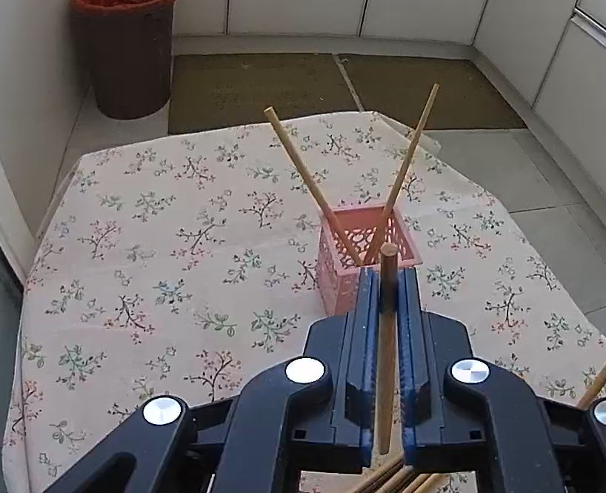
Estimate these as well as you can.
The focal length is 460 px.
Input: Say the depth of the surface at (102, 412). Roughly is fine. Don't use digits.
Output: fifteen inches
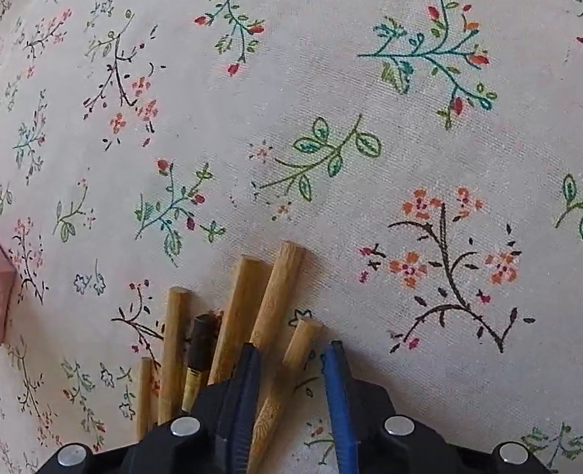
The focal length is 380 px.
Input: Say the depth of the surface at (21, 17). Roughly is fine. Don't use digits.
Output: eight inches
